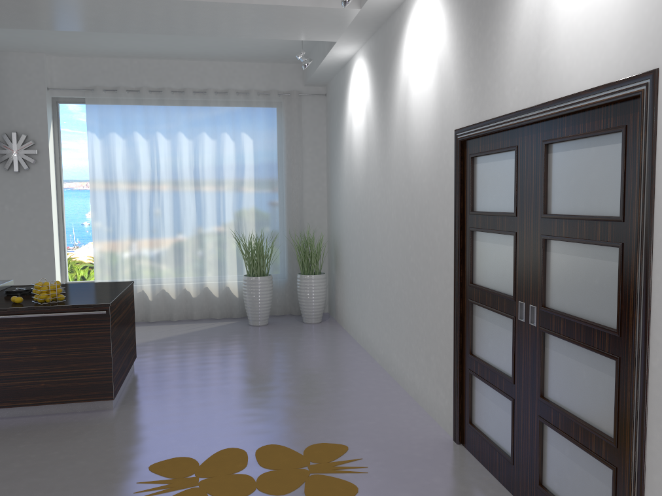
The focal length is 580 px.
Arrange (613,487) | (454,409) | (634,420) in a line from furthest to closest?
(454,409) → (613,487) → (634,420)

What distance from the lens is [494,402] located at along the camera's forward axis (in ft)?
11.1

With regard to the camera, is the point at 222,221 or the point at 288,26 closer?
the point at 288,26

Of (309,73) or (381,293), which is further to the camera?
(309,73)

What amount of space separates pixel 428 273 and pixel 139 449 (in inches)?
91.8

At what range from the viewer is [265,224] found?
26.4ft

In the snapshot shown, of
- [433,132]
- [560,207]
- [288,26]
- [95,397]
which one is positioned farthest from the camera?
[288,26]

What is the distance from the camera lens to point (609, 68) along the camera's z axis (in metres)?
2.25

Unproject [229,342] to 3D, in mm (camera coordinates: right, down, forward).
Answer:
(-1175, 1088, 6702)

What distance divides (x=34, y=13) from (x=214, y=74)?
3.15 m

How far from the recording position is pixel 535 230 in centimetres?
286

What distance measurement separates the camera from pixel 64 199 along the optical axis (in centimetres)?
771

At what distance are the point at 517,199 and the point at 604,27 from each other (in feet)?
3.17

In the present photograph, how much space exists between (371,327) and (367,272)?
57cm

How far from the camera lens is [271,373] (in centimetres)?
546

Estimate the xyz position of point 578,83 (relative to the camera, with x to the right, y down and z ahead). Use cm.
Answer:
(105, -70, 245)

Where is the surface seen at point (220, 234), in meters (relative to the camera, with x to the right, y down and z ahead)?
(-1.51, -0.19, 7.93)

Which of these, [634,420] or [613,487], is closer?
[634,420]

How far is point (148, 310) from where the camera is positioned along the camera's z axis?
7.81 m

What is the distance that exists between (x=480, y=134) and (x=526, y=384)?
55.9 inches

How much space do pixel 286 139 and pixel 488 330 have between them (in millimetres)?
5247

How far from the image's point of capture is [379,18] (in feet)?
16.7

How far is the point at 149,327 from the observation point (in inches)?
298
